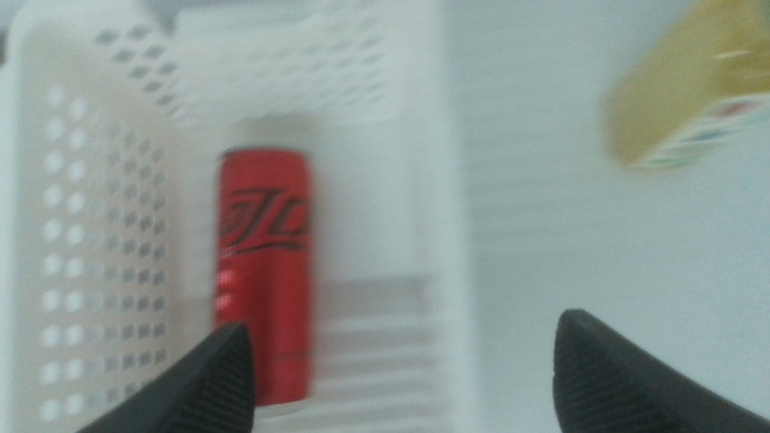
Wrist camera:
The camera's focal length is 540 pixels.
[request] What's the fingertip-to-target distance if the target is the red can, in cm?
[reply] 16.0
